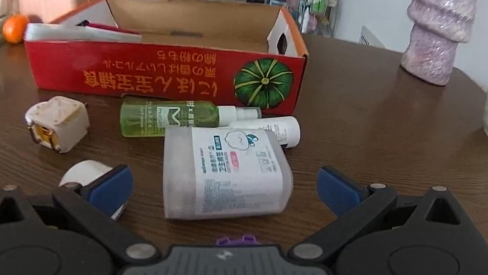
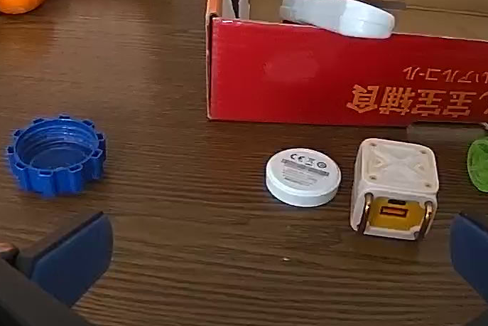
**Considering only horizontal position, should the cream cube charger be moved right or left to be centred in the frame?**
Left.

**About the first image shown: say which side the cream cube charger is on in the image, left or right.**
Left.

